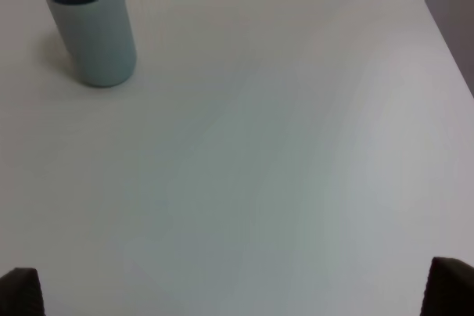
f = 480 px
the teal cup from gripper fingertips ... 368mm
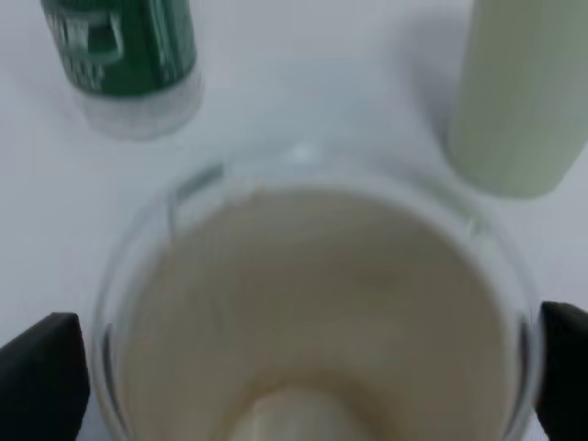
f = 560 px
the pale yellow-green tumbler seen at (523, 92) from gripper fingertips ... 137mm
